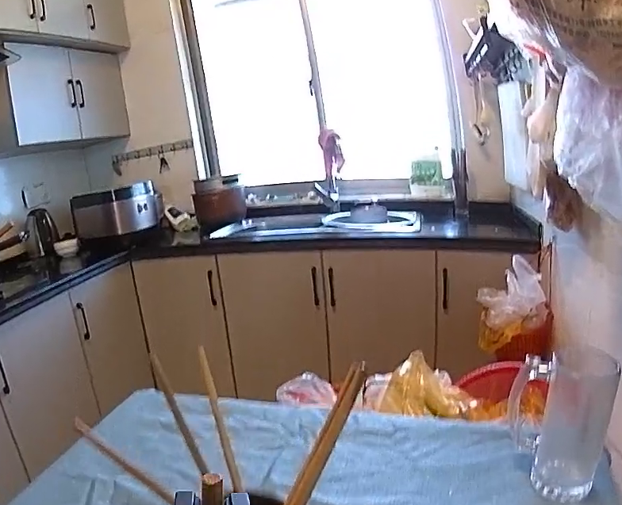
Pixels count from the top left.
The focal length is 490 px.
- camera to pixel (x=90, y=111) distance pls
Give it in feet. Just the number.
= 6.3
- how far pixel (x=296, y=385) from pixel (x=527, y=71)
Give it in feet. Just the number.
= 3.7
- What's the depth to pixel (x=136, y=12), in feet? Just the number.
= 6.7
